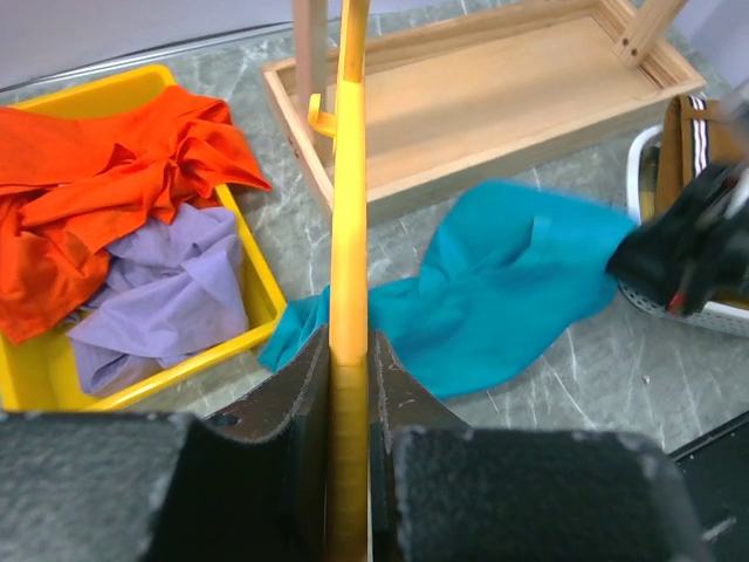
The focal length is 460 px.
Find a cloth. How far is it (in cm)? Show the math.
Location: (495, 295)
Edges: (444, 219), (559, 334)
Size in the image = √((559 − 444)² + (334 − 219)²) = 163 px
Real size ≈ 17.5 cm
Distance from the camera = focal length × real size ÷ size in the image = 460 × 17.5 ÷ 163 = 49.4 cm
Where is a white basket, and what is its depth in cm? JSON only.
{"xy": [719, 316], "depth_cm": 46.6}
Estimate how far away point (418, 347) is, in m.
0.435
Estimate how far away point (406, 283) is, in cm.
50.6
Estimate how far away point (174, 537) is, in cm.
3.7
